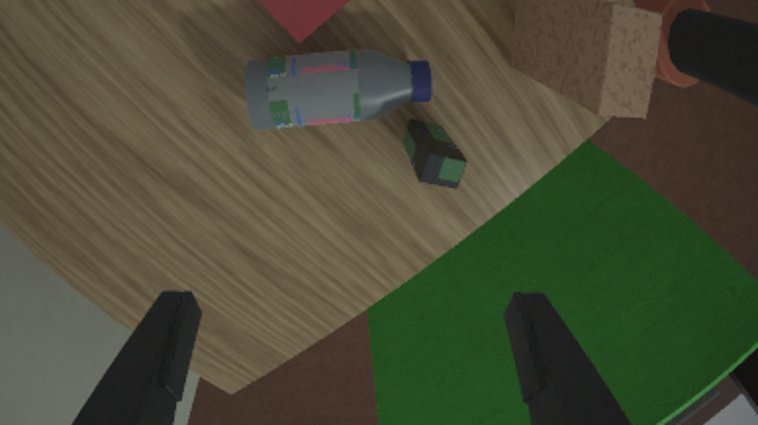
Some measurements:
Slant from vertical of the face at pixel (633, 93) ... 90 deg
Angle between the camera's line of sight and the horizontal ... 59 deg
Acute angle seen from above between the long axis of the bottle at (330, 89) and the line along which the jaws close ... 4 deg
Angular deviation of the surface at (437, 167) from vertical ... 88 deg
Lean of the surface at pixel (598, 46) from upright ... 2 deg
